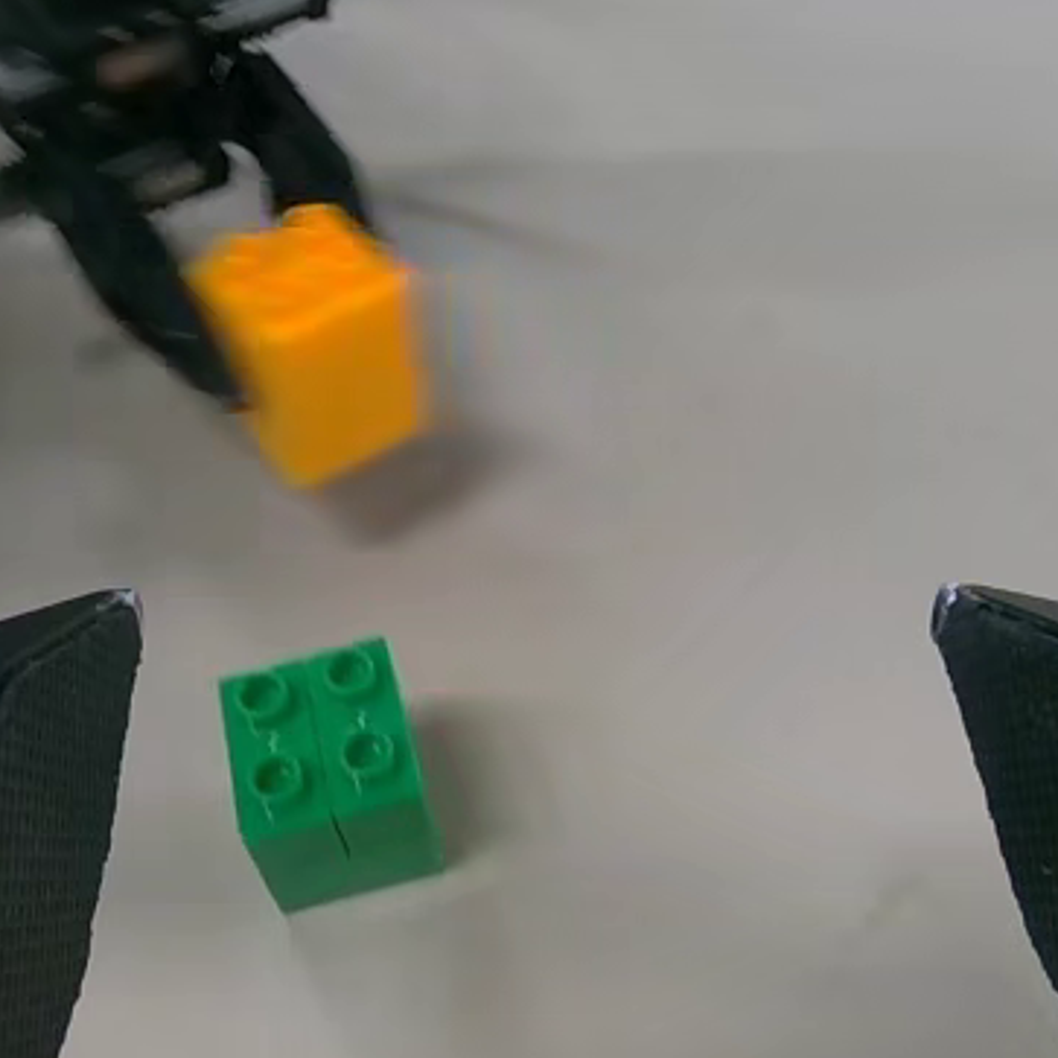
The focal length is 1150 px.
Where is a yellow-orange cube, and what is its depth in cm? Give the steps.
Pixel: (307, 301)
Edge pixels: (279, 227), (373, 457)
Size in pixels = sqrt((373 - 279)^2 + (457 - 227)^2) = 248 px
True size ≈ 4.9 cm
Distance = focal length * true size / size in pixels = 1150 * 4.9 / 248 = 22.7 cm
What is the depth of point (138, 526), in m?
0.257
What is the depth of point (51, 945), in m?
0.077
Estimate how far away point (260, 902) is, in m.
0.203
